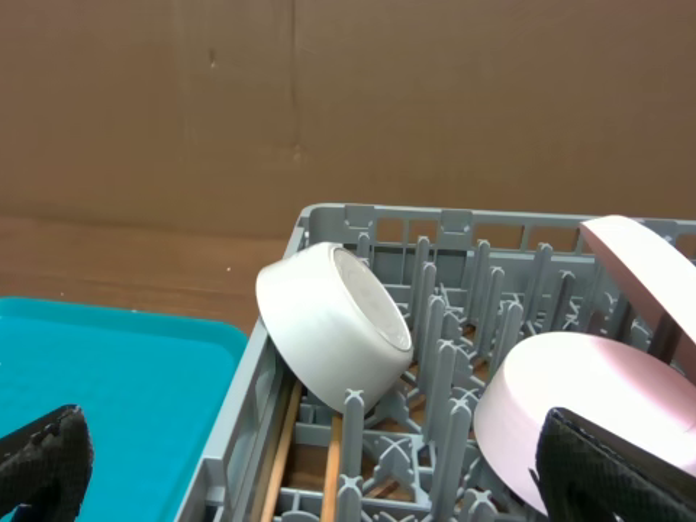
1. In terms of depth, which comes first from the camera: the point at [421, 197] or the white bowl at [334, 322]?
white bowl at [334, 322]
2. Report the depth value at the point at [52, 499]. (Unit: cm) Leave out the unit.
7.9
3. What is the depth value of the point at [295, 319]? (Unit: cm) Leave out the unit.
27.0
4. Of the point at [77, 335] and the point at [26, 242], is the latter farther from the camera?
yes
